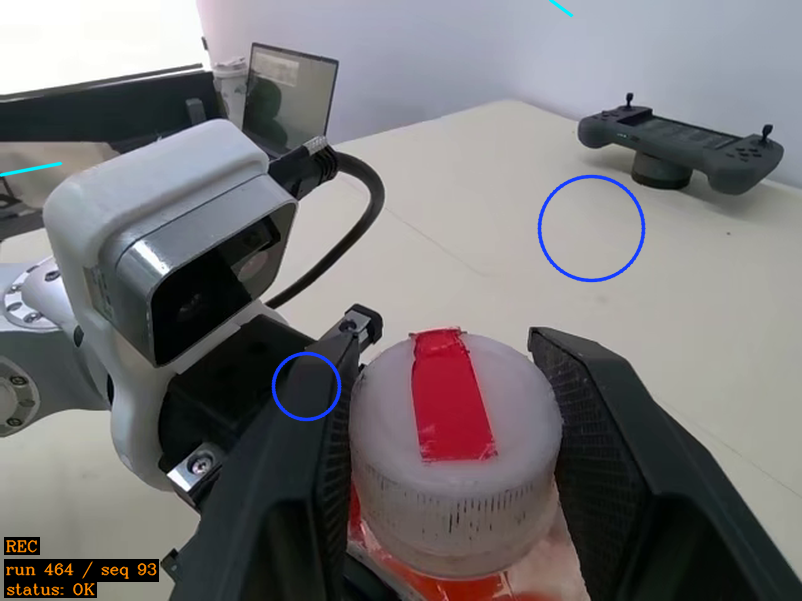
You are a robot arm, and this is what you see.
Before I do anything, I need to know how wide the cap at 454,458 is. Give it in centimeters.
About 3.3 centimetres.
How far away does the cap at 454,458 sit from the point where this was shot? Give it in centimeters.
About 7.5 centimetres.
